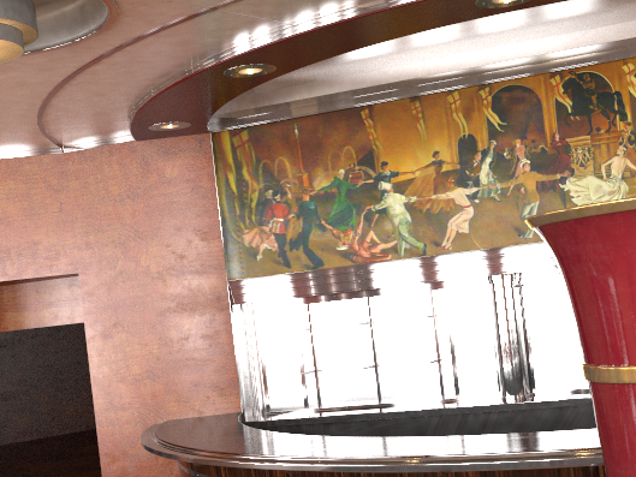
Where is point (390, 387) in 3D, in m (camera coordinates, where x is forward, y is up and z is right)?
(9.20, -1.30, 0.63)

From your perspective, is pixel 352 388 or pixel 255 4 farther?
pixel 352 388

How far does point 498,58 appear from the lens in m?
8.65

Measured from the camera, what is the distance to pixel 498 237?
8.68m

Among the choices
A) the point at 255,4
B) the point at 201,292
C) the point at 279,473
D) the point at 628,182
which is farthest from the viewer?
the point at 201,292

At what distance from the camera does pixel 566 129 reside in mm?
8506

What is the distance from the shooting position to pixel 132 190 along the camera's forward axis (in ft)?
31.4

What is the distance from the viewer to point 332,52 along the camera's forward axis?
701 cm

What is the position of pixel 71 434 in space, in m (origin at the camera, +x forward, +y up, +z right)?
(20.21, -3.75, -4.72)

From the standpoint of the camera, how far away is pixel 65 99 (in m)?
7.81

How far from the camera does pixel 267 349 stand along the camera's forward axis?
31.6 feet

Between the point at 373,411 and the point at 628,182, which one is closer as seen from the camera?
the point at 628,182

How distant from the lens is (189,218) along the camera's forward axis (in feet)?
31.2

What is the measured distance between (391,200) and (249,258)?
1.40 m

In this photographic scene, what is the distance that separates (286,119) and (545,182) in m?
2.29

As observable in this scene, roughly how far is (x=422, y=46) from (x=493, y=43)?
1.99 ft

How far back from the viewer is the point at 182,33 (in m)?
6.38

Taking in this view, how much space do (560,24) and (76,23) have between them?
12.3ft

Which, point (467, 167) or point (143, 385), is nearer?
point (467, 167)

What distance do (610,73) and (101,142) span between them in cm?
442

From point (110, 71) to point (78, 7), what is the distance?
98 centimetres

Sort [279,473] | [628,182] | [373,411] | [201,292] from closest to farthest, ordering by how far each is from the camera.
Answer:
[279,473]
[628,182]
[373,411]
[201,292]

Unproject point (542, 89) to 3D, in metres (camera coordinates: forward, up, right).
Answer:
(8.58, 1.18, 1.79)
